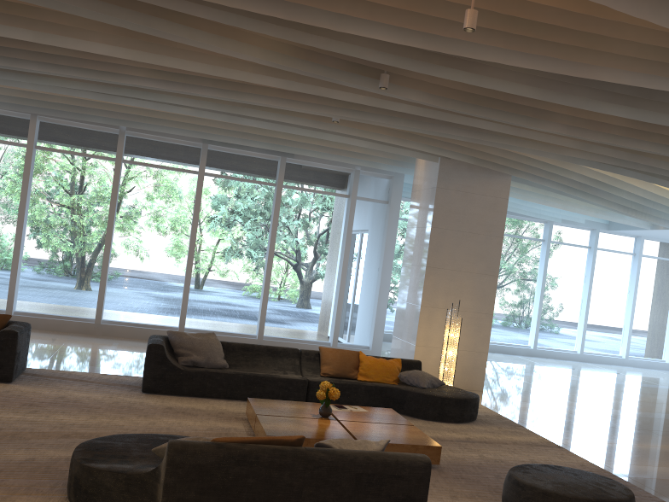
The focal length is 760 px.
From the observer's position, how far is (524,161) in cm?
1167

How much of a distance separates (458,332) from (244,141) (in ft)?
16.3

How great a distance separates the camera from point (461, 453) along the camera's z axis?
7501 millimetres

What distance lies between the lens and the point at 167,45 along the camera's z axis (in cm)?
776

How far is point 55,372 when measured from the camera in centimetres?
928

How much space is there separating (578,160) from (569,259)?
9.93m

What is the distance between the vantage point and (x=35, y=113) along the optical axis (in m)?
12.9

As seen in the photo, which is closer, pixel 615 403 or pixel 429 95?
pixel 429 95

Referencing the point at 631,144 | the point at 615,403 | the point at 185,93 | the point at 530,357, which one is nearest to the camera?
the point at 631,144

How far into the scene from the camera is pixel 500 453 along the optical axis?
7698 millimetres

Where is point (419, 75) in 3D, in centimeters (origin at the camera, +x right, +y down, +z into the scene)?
(84, -173, 751)

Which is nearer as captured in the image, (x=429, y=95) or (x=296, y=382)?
(x=429, y=95)

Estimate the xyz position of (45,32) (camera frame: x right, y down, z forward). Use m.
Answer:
(-2.80, -2.12, 7.67)

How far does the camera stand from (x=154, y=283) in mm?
13510

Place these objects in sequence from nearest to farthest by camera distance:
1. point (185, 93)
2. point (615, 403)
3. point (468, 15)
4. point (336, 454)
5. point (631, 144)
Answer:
1. point (336, 454)
2. point (468, 15)
3. point (631, 144)
4. point (185, 93)
5. point (615, 403)

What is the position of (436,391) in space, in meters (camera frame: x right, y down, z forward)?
(1.27, 1.75, 9.29)

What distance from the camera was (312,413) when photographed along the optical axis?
758 cm

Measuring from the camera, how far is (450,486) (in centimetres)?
629

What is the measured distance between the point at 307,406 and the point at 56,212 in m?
7.22

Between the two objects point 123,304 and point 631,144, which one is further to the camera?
point 123,304

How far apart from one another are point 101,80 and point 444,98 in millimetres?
4101

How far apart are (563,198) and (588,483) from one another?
10.9 meters

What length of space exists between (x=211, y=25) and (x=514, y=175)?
6.65m
